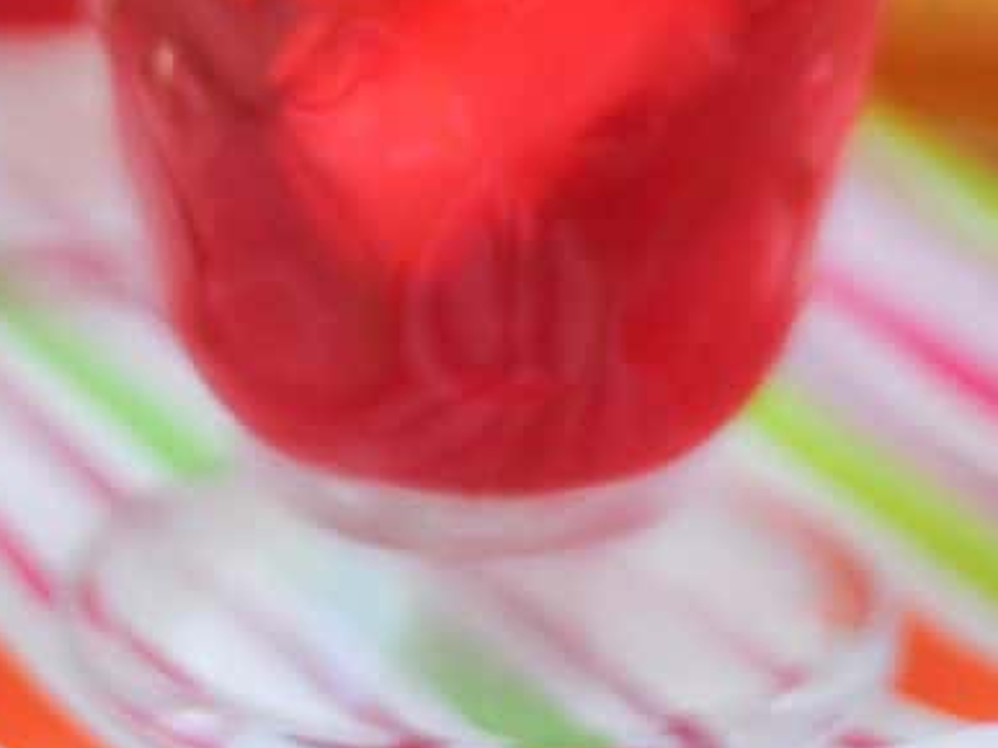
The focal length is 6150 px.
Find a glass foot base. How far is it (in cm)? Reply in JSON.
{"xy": [480, 648], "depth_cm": 50.0}
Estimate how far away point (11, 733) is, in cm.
49.1
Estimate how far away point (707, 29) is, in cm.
47.7
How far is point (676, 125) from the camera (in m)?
0.480
